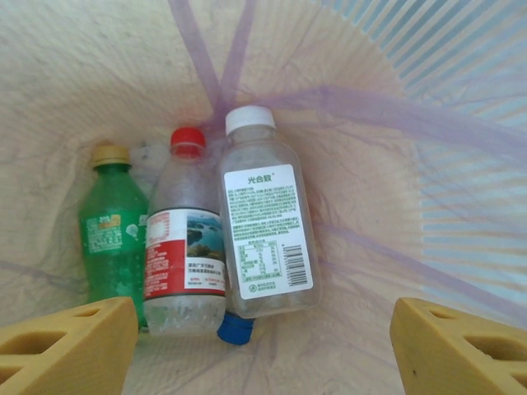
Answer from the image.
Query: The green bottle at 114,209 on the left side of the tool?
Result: yes
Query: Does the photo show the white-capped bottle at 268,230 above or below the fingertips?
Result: above
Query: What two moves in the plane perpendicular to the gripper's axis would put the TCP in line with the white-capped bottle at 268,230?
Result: right 0.2 cm and down 5.8 cm
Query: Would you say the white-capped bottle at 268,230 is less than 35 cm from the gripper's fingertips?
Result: yes
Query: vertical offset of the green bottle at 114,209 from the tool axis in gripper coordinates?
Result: down 5.5 cm
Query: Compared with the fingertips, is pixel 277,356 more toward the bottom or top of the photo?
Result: bottom
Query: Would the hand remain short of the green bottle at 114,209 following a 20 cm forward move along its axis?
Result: no
